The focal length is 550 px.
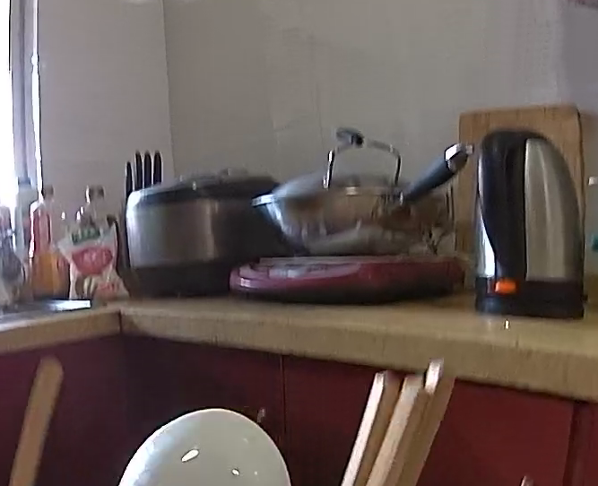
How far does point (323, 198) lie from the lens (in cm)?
83.9

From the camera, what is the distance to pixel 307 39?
134.1 centimetres

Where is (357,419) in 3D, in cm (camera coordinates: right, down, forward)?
(6.6, 18.6, 57.0)

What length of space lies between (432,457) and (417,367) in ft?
0.30

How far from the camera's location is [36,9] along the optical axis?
4.545 feet

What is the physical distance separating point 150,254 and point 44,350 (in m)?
0.30

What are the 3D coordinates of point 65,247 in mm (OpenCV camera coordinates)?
(-506, -4, 1135)

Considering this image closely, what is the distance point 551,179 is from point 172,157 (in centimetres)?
129.3

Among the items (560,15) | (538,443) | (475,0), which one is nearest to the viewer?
(538,443)

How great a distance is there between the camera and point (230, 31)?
151.9cm

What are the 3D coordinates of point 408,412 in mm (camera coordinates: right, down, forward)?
(30, 43, 138)

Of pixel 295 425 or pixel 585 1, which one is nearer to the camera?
pixel 295 425

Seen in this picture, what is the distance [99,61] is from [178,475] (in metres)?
1.65

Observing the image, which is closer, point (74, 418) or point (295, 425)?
point (295, 425)

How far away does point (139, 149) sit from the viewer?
1613mm

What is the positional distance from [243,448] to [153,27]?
1.81m

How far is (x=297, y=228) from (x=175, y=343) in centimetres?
26.6

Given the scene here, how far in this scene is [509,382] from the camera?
1.486 ft

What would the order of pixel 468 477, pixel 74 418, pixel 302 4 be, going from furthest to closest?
pixel 302 4
pixel 74 418
pixel 468 477

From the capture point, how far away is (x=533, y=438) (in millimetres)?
437

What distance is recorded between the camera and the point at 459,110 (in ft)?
3.56

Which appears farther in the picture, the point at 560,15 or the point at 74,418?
the point at 560,15

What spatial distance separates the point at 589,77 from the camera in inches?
35.44
